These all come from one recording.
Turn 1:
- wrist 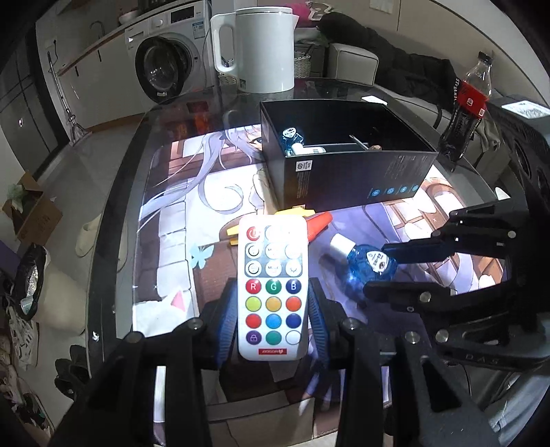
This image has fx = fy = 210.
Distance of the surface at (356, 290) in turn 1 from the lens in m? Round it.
The depth is 0.16 m.

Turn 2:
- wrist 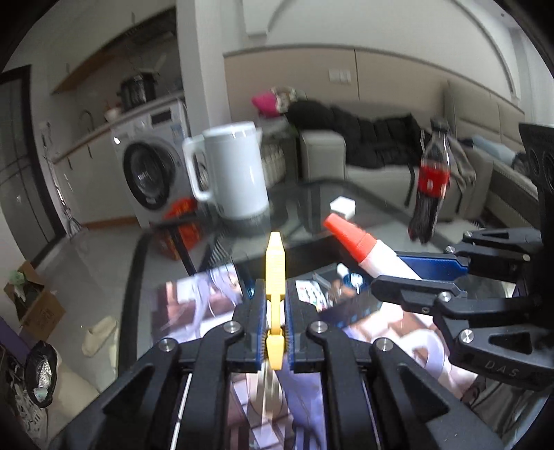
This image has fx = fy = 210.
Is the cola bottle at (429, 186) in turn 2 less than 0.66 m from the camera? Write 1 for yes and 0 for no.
1

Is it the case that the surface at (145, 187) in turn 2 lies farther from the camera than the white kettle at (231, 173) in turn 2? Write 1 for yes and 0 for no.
1

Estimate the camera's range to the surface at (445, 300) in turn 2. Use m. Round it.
That's 0.08 m.

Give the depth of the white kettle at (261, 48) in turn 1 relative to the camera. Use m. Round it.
About 0.33 m from the camera.

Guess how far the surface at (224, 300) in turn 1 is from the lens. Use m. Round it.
Around 0.10 m.

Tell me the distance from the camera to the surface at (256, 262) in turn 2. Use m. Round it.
The camera is 0.29 m from the surface at (256, 262) in turn 2.

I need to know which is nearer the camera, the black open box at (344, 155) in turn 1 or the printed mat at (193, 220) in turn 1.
The black open box is closer to the camera.

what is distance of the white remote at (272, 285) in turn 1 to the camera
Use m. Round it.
Looks like 0.11 m.

